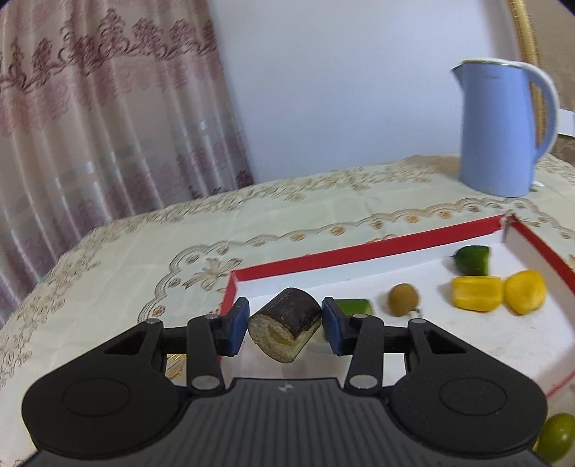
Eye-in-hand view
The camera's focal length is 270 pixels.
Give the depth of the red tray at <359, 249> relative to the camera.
24.8 cm.
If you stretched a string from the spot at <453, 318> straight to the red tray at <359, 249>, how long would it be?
10.9 cm.
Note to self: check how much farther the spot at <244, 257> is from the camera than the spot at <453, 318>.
15.4 cm.
